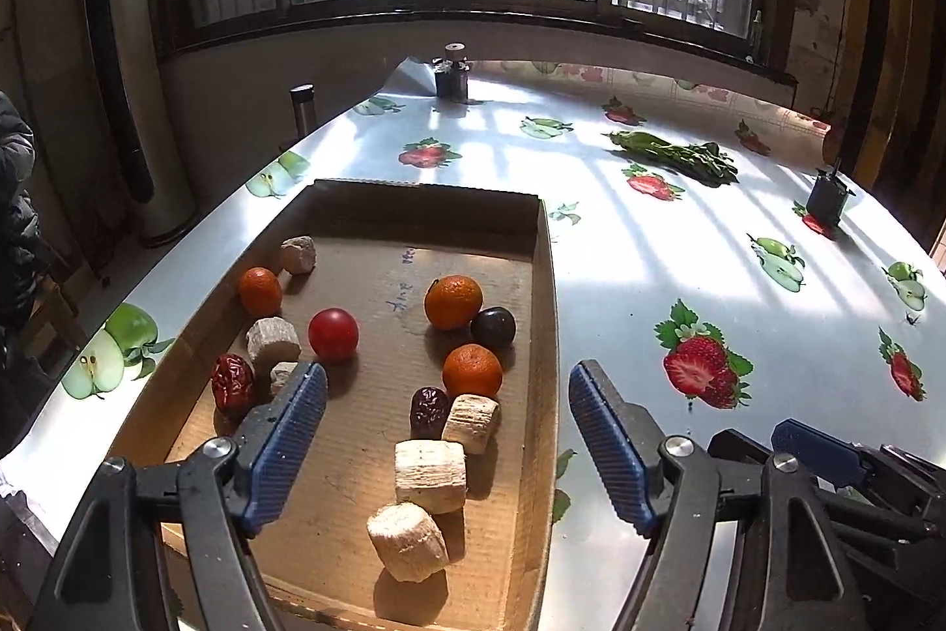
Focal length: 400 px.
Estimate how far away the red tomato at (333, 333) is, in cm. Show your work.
Physical size ≈ 3.1 cm
Edges: (333, 308), (333, 362)
Apparent size = 362 − 308 = 54 px
Depth = focal length × physical size ÷ apparent size = 400 × 3.1 ÷ 54 = 23.0 cm
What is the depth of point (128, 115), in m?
1.205
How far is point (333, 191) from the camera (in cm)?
33.8
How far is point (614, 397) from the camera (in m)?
0.088
